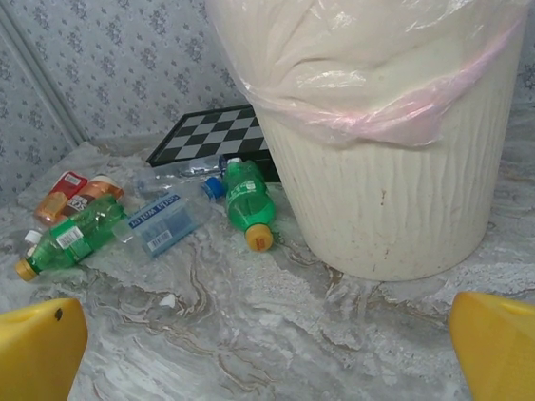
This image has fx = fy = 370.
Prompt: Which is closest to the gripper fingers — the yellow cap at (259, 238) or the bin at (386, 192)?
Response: It would be the bin.

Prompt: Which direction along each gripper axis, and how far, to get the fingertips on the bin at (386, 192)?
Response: You'd move 100 mm right, 72 mm down and 198 mm forward.

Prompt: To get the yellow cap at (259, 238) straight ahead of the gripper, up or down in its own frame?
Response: It's down in the gripper's frame.

